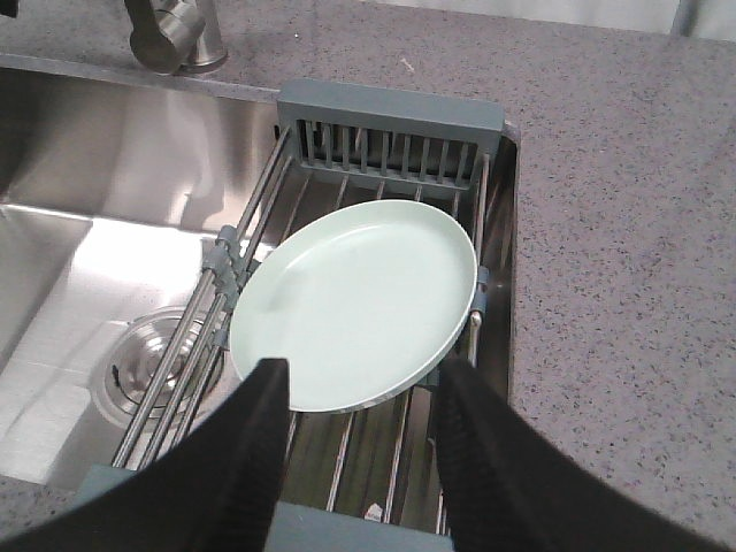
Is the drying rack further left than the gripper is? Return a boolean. False
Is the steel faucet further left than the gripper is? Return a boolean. True
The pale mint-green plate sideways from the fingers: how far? Left 0.2in
